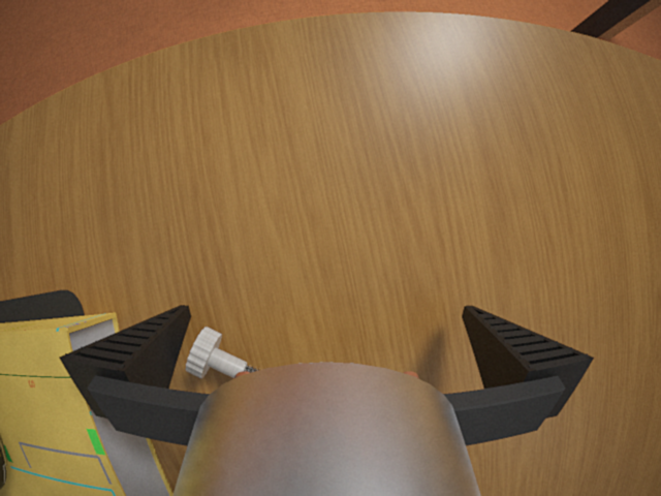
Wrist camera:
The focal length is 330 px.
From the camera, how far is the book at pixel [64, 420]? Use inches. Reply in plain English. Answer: Looking through the camera, the book at pixel [64, 420] is about 3.3 inches away.
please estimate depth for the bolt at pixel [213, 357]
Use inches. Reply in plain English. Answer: Measured from the camera, the bolt at pixel [213, 357] is 4.4 inches away.
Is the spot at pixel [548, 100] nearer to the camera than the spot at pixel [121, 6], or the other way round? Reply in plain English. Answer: Between the spot at pixel [548, 100] and the spot at pixel [121, 6], the nearer to the camera turns out to be the spot at pixel [548, 100].
